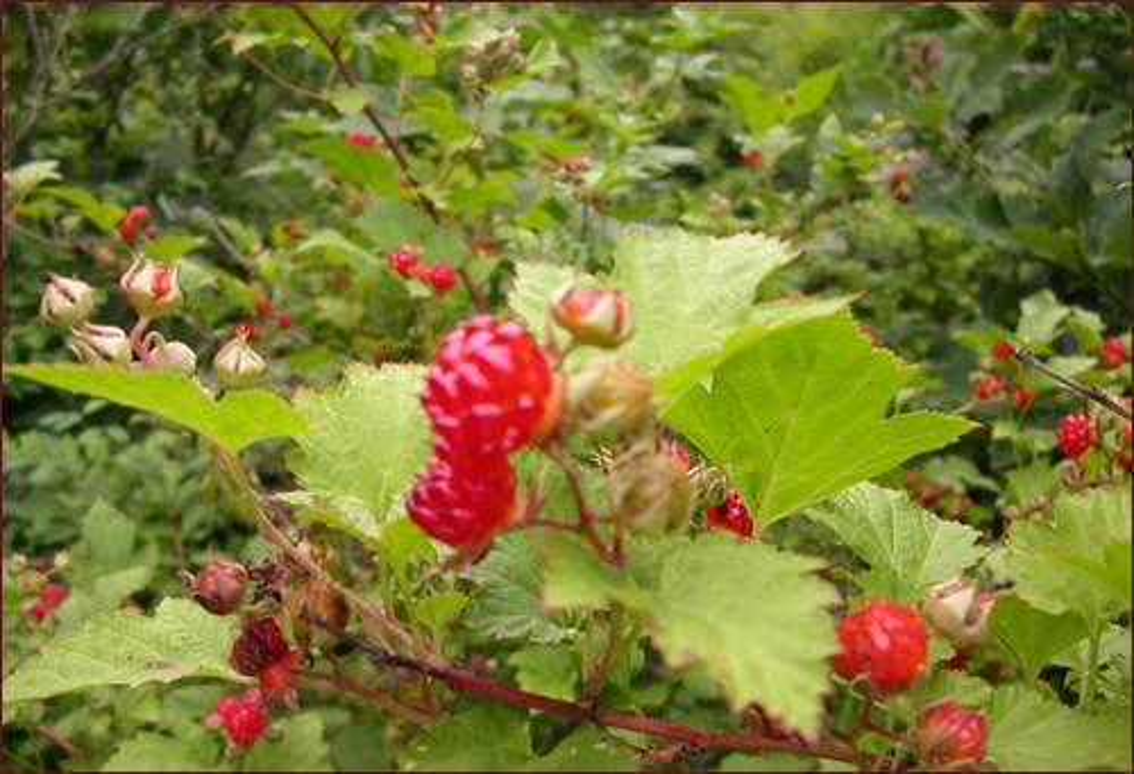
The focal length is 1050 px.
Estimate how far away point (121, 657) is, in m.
0.140
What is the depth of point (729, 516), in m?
0.156
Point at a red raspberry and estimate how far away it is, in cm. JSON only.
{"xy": [491, 391], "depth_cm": 10.1}
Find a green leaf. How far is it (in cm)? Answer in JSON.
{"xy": [806, 416], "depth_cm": 14.3}
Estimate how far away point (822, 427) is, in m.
0.143
